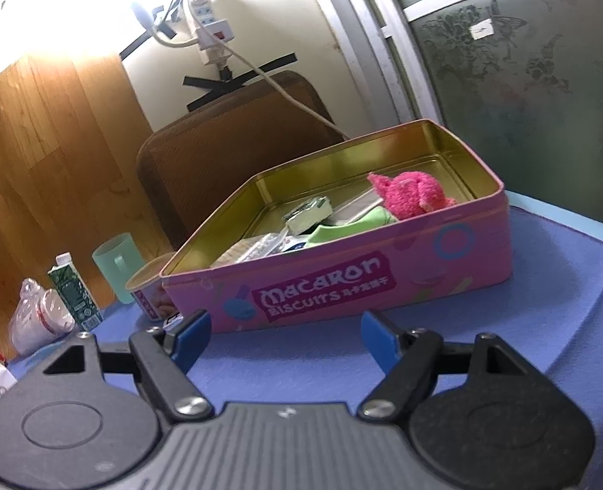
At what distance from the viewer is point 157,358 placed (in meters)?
0.074

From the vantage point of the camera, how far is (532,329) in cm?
15.4

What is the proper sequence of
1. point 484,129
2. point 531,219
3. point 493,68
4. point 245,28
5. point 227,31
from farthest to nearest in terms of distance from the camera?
point 245,28 → point 227,31 → point 484,129 → point 493,68 → point 531,219

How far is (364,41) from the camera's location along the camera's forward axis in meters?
0.532

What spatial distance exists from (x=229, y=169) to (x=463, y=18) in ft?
1.472

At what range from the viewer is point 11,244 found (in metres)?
0.449

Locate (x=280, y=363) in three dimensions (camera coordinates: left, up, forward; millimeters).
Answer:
(15, -87, 220)

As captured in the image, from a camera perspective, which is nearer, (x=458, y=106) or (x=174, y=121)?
(x=458, y=106)

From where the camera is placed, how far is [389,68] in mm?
533

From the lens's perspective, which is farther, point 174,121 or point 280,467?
point 174,121

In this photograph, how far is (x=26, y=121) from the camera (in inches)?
15.62

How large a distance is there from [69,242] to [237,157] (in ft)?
1.236

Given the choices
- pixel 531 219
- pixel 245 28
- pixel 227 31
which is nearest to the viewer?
pixel 531 219

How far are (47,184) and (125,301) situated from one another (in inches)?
11.31

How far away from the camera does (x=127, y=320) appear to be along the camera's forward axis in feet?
1.289

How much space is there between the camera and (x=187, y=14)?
0.420m

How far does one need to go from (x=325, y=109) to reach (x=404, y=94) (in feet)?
0.532

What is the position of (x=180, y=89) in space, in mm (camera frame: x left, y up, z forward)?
(217, 284, 495)

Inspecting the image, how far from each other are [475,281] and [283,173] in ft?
1.226

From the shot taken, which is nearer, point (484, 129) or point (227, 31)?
point (484, 129)

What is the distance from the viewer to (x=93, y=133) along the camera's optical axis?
0.460m

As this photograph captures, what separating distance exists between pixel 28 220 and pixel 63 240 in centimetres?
9.5

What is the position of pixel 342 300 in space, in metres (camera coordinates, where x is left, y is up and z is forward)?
(-0.030, -0.041, 0.229)
